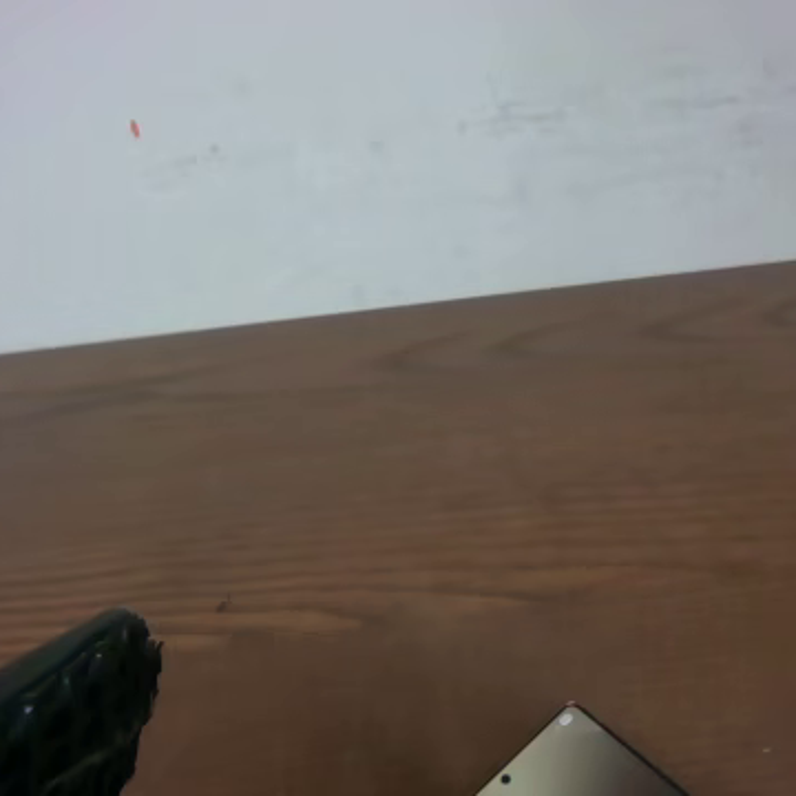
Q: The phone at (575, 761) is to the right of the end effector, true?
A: Yep
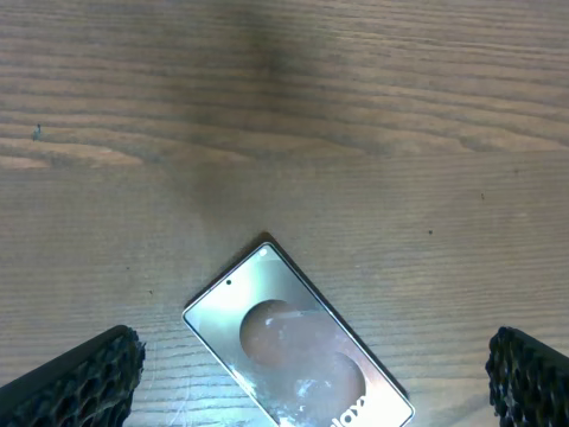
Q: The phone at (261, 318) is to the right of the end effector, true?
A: Nope
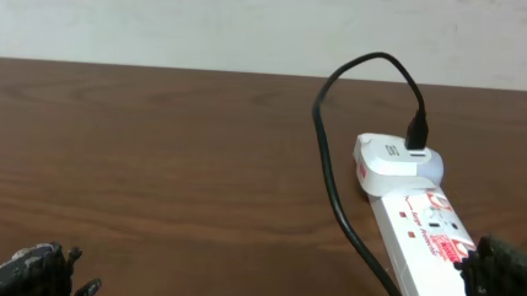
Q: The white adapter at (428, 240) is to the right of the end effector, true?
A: Yep
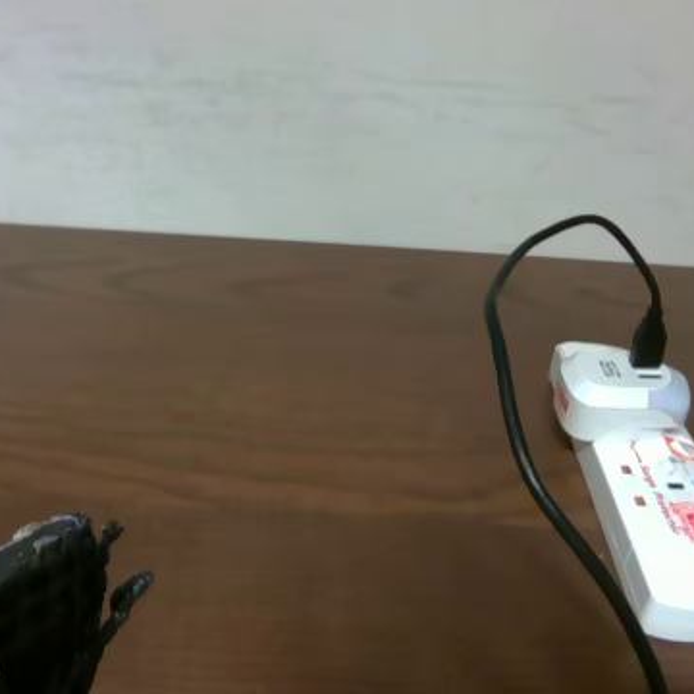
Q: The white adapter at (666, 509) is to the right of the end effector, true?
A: Yep
